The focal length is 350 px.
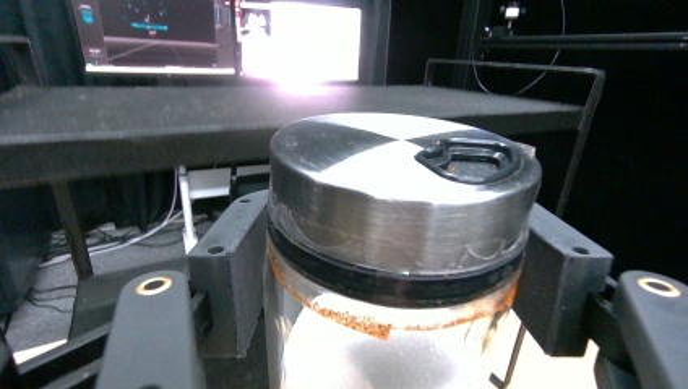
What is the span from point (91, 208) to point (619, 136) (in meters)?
2.379

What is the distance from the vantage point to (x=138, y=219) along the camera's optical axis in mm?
2026

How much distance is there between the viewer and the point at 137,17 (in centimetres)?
157.3

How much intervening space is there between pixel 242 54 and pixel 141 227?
1148 mm

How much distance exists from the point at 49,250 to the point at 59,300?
47.6 cm

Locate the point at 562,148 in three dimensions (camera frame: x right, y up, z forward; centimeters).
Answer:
(71.1, 15.3, 114.1)

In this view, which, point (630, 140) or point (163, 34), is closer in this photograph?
point (630, 140)

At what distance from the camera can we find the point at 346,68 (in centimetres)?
207.3

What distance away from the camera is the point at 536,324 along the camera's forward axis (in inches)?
3.08

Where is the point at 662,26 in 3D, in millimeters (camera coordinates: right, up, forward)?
(851, 450, 936)

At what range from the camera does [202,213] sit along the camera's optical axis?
2.099 meters

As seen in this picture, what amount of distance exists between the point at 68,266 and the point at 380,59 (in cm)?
218.5

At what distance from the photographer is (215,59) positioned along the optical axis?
181.1cm

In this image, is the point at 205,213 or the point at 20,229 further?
the point at 205,213

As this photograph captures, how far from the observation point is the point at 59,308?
1.491 meters

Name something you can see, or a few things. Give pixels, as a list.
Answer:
- jar (401, 201)

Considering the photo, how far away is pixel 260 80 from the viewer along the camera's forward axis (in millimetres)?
1929
